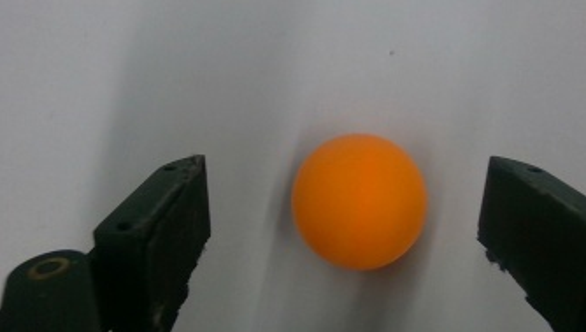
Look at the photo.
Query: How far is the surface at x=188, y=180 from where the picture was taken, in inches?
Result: Roughly 3.5 inches.
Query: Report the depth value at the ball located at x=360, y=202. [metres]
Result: The camera is 0.107 metres from the ball located at x=360, y=202.
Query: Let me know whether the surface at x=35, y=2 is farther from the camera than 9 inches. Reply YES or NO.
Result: NO
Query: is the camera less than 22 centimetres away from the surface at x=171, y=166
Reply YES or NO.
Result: YES
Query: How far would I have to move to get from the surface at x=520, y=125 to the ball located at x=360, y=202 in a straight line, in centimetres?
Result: Roughly 7.3 centimetres in a straight line.
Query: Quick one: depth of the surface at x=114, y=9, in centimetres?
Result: That's 16.9 centimetres.
